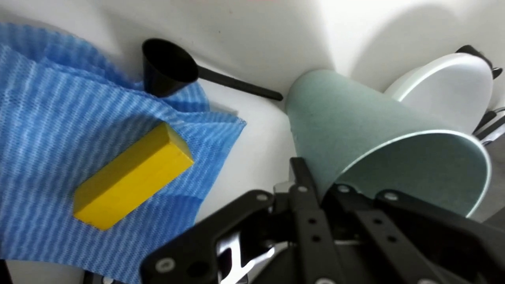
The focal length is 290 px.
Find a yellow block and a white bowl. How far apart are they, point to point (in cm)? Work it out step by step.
Yellow block: at (133, 177), depth: about 19.1 cm
White bowl: at (446, 94), depth: about 29.1 cm
Gap in the image plane: about 28.2 cm
Depth gap = 29.1 - 19.1 = 10.0 cm
Distance = sqrt(gap in the image plane^2 + depth gap^2) = sqrt(28.2^2 + 10.0^2) = 29.9 cm
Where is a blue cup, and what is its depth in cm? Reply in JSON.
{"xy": [335, 114], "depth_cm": 16.3}
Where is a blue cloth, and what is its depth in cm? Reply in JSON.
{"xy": [43, 158], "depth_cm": 18.4}
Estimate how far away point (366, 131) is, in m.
0.137
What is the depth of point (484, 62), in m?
0.254
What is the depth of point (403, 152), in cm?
19.3
